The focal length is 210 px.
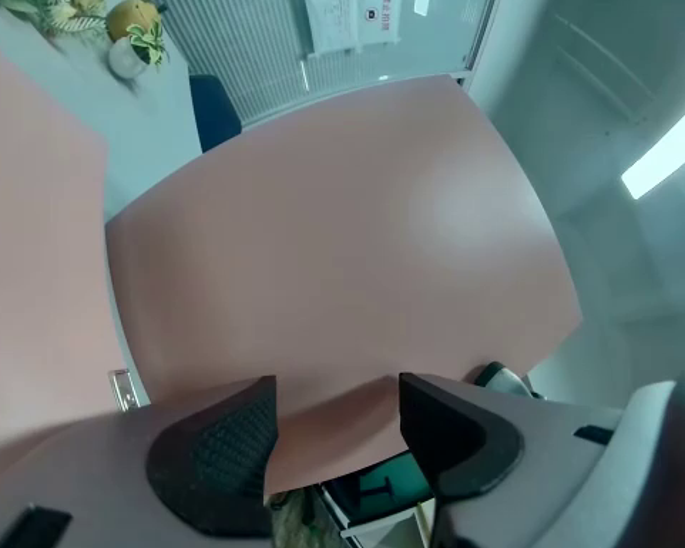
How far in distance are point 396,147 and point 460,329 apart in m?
0.101

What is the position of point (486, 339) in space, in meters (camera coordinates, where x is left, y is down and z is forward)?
(-0.080, 0.037, 0.104)

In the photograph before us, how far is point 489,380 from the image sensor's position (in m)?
0.092

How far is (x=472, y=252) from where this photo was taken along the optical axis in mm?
101

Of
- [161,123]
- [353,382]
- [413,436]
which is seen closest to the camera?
[413,436]

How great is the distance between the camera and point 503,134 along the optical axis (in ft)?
5.948

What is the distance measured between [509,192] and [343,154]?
98mm

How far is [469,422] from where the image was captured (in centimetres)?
5.0

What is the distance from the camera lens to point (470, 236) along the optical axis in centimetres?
10.2

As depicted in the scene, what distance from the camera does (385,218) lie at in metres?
0.101

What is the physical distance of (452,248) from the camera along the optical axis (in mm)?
101

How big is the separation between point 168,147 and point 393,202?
0.386 meters

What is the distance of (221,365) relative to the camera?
0.311 feet

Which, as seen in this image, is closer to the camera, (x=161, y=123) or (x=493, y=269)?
(x=493, y=269)

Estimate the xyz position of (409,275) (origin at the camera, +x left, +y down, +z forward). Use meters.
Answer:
(-0.032, 0.001, 0.100)

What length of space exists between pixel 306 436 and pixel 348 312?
0.068m

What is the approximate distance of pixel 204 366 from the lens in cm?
9.5

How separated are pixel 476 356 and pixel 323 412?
0.266 feet

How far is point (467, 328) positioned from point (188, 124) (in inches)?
24.06

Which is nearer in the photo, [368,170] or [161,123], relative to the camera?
[368,170]

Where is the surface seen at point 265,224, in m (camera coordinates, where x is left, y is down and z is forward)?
(0.037, -0.024, 0.100)

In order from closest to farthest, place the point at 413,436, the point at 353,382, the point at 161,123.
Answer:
the point at 413,436 → the point at 353,382 → the point at 161,123
